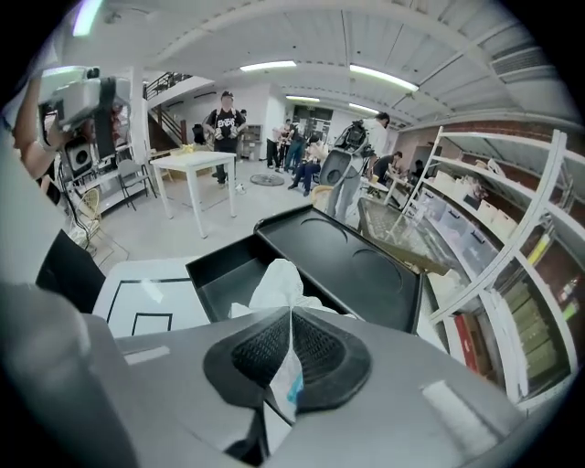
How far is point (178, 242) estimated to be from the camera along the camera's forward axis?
1189 millimetres

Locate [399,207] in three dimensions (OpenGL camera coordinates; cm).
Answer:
(300.1, 84.9, -323.6)

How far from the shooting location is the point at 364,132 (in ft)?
3.624

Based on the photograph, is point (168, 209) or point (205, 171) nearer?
point (168, 209)

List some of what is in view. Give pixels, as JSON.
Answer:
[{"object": "black box", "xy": [220, 275]}]

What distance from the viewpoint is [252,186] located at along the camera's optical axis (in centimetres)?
260.4

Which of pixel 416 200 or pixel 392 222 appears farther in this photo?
pixel 416 200

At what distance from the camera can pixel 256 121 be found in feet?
12.234

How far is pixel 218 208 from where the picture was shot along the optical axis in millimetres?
1772

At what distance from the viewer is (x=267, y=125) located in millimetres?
3863

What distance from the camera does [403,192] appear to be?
124.20 inches

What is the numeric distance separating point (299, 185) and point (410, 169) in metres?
3.002

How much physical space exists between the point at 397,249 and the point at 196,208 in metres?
1.525

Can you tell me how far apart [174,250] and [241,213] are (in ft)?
3.099

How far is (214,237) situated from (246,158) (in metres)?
4.114

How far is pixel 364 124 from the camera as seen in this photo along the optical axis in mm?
1098

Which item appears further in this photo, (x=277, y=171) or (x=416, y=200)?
(x=277, y=171)

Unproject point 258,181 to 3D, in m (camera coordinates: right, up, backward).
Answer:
(-0.738, 1.212, -2.817)
